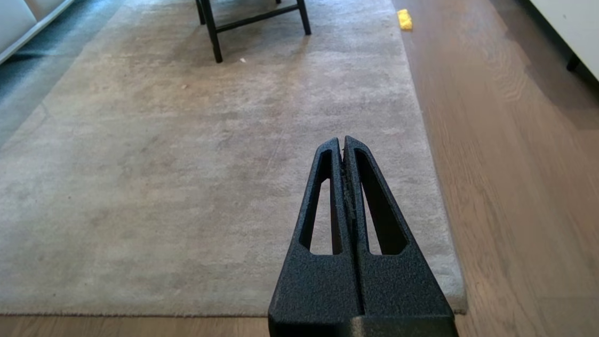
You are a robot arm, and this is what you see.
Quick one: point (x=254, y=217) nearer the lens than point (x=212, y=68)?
yes
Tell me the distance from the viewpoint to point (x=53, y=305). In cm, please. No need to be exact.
83
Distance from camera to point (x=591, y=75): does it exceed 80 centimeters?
yes
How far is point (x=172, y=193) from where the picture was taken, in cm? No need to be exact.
100
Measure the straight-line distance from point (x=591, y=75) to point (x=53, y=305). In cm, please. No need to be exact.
169
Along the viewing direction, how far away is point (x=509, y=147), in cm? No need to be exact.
95
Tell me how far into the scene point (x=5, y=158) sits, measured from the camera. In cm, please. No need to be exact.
119
